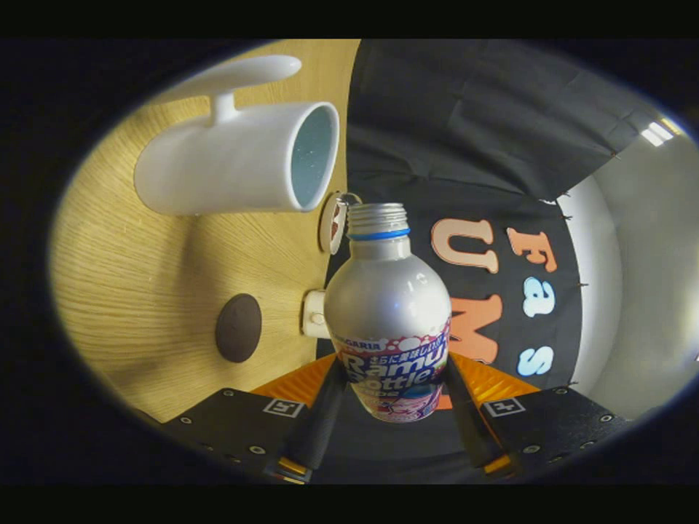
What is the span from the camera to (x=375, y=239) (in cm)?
10.0

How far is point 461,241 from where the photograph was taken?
2.858 feet

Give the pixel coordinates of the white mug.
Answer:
(237, 164)

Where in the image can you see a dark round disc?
(238, 327)

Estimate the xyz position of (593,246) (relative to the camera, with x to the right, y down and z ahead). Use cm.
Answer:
(166.7, -15.9, 99.5)

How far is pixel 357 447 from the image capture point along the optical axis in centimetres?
64.3

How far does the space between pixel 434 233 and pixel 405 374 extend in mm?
871

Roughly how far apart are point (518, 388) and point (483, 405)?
27mm

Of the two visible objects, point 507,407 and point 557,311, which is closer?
point 507,407

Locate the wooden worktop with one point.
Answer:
(135, 291)

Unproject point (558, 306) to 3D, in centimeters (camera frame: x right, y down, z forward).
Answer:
(91.9, 22.0, 73.9)

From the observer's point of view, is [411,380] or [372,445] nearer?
[411,380]

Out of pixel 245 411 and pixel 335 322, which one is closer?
pixel 245 411

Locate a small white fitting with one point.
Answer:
(313,314)

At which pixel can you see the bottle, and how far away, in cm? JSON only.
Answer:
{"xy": [388, 313], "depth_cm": 9.4}

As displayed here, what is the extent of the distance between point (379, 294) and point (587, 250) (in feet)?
5.932

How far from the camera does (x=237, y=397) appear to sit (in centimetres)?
7.6

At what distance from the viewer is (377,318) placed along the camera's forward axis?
3.72 inches

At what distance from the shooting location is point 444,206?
92.5 cm

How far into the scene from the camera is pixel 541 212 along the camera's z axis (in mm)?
882

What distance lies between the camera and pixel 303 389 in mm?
97

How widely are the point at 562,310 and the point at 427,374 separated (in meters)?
1.115
